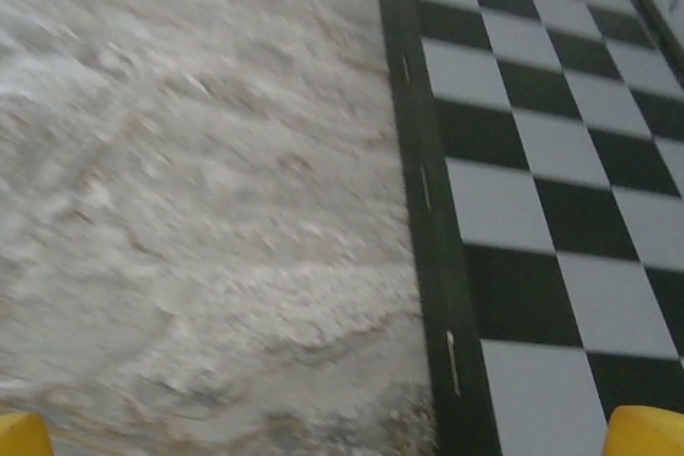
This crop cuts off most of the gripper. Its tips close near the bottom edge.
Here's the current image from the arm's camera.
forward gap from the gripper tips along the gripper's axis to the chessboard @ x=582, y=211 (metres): 0.145
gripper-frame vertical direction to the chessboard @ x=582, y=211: down
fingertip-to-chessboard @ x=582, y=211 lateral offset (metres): 0.107 right
